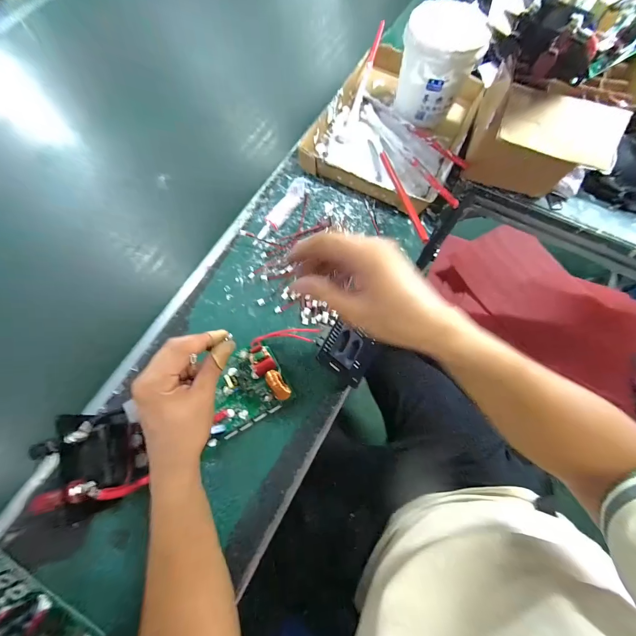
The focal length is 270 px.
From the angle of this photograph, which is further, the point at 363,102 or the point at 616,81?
the point at 363,102

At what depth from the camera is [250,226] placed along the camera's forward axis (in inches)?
17.53

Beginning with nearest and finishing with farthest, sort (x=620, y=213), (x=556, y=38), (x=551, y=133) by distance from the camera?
(x=556, y=38) → (x=551, y=133) → (x=620, y=213)

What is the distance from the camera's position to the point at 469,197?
49.4 centimetres

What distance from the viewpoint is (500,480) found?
16.91 inches

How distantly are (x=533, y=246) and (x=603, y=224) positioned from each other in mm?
445

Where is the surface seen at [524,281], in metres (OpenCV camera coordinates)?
(0.648, -0.114, 0.849)

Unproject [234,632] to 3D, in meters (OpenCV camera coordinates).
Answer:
(-0.081, 0.305, 0.262)

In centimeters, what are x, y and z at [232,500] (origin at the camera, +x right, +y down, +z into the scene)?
(-10.3, 22.1, 32.8)

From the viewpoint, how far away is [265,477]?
338mm

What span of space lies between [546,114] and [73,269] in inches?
56.25

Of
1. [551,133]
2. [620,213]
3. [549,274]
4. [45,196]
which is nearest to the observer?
[551,133]

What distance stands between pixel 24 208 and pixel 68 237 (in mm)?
146

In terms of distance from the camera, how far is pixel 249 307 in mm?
398

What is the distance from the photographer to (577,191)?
45.3 cm

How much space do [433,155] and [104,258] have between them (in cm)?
130.5

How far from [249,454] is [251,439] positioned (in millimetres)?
17

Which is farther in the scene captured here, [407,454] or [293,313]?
[407,454]

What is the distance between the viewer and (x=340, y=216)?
43.8 centimetres

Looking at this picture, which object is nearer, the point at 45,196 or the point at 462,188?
the point at 462,188

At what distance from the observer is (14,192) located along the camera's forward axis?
0.861 metres

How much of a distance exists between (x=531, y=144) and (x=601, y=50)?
18.0cm

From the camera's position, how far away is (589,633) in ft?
0.622
